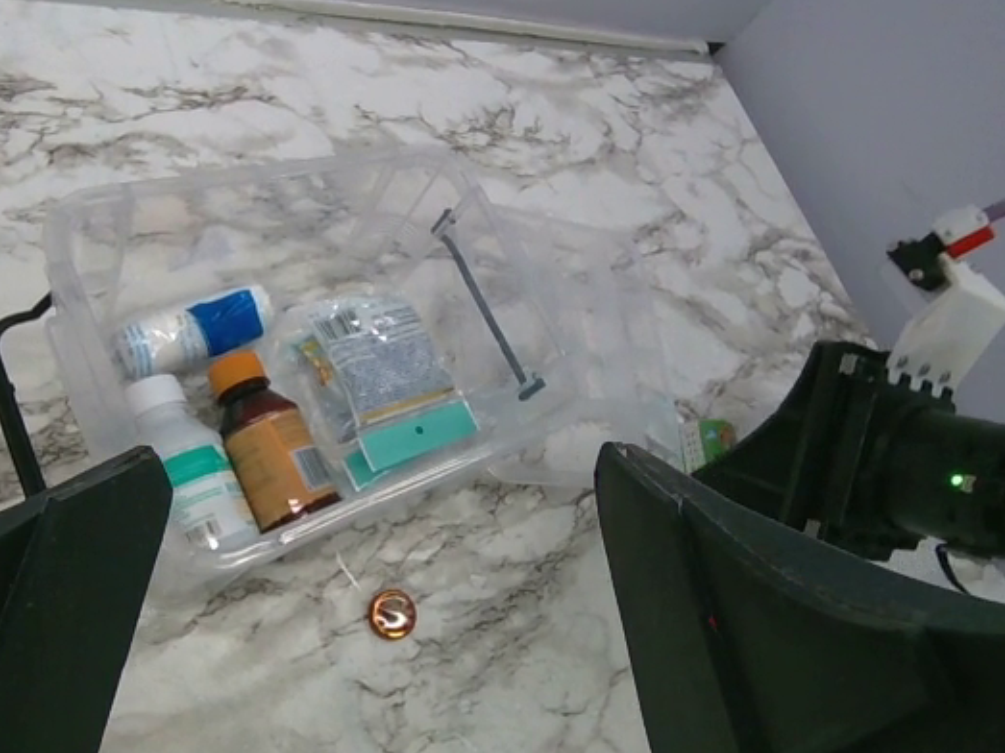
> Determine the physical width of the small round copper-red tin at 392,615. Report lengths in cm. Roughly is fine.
3
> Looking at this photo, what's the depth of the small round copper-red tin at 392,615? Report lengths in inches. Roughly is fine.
16
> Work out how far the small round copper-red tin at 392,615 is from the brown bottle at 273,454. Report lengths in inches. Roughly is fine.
4
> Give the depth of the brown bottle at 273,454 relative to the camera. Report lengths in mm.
370
